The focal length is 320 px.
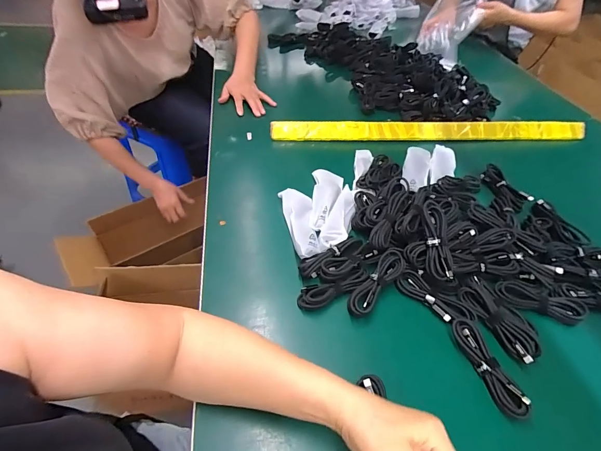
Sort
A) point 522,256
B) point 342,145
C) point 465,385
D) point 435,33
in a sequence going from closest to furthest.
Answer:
point 465,385 < point 522,256 < point 342,145 < point 435,33

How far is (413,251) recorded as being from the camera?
0.479 metres

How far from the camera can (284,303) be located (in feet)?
1.570

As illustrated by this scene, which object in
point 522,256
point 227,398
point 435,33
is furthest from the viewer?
point 435,33

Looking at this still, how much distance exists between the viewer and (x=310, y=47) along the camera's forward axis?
114.6 cm

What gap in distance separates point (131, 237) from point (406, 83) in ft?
3.304

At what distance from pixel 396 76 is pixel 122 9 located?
25.78 inches

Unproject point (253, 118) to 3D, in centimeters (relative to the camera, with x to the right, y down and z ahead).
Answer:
(-11.6, -26.1, 79.4)

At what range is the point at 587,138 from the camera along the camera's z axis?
799mm

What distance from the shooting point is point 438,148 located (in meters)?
0.711

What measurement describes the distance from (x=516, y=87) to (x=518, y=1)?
1.052 ft

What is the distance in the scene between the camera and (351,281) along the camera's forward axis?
0.462 metres

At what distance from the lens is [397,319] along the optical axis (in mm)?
463

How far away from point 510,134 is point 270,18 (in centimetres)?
117.1

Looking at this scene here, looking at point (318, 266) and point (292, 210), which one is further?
point (292, 210)

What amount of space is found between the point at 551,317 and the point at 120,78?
1.121m

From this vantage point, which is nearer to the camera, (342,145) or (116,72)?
(342,145)

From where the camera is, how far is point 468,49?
125.6cm

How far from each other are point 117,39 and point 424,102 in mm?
782

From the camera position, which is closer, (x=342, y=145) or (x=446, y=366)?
(x=446, y=366)

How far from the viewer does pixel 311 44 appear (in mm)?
1181

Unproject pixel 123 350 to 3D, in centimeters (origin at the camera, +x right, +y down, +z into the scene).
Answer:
(-14.9, 10.5, 27.3)

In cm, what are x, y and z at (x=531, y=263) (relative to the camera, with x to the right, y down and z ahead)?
(34.4, 5.7, 48.2)
